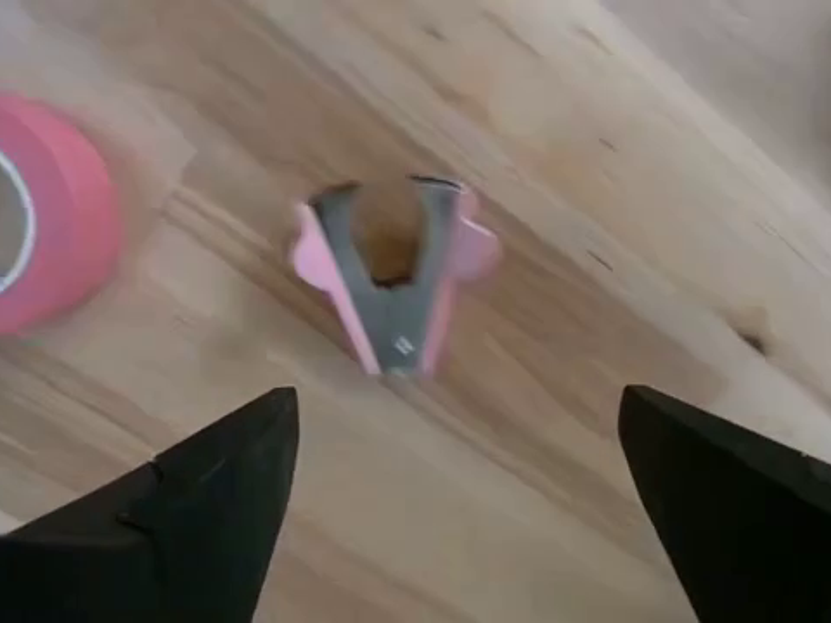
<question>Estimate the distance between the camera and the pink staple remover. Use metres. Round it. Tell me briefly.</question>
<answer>I'd say 0.16 m.</answer>
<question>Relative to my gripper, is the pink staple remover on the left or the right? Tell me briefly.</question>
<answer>Pretty sure it's left.</answer>
